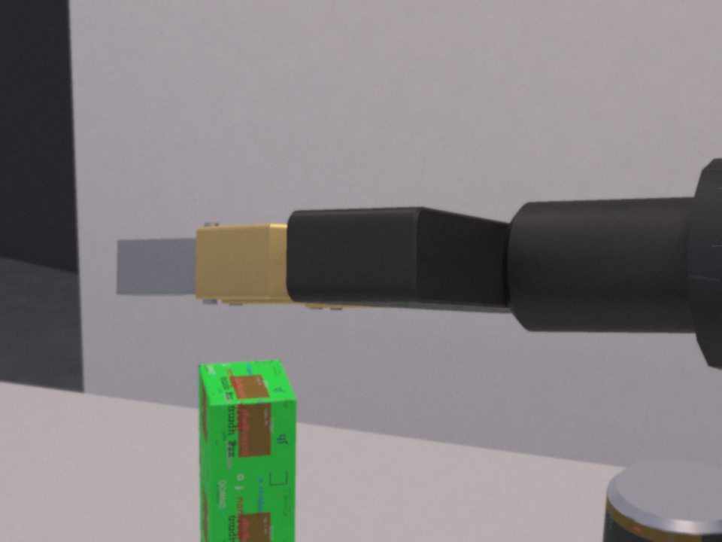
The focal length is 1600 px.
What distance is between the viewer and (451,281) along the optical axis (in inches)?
17.72

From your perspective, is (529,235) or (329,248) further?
(529,235)

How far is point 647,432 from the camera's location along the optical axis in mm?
1232

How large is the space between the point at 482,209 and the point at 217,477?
51.7 cm

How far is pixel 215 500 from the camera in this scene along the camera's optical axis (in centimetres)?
74.0

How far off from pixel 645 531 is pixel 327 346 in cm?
53.7

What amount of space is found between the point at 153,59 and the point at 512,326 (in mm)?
345

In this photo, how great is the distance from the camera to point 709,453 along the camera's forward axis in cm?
122.4

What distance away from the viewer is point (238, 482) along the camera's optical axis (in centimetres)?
73.9

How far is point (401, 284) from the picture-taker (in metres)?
0.43

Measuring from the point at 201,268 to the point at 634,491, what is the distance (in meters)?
0.36

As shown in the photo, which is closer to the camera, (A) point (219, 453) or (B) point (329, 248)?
(B) point (329, 248)

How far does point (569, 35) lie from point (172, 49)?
30.6cm

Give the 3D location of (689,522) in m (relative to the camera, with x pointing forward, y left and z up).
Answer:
(0.765, -0.157, -0.120)

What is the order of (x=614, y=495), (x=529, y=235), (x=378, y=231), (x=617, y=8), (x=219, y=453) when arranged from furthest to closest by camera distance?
(x=617, y=8)
(x=614, y=495)
(x=219, y=453)
(x=529, y=235)
(x=378, y=231)

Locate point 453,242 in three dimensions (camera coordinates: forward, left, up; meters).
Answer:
(0.451, -0.026, 0.008)

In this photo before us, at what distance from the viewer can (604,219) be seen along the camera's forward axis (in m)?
0.47

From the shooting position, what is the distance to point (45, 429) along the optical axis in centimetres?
109.4

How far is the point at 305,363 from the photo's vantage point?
4.229 ft

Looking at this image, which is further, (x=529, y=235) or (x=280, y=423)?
(x=280, y=423)

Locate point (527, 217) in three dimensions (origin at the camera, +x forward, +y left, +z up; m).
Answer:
(0.483, -0.050, 0.016)

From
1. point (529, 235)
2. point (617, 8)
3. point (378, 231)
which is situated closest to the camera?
point (378, 231)

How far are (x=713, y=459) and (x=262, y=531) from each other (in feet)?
1.87
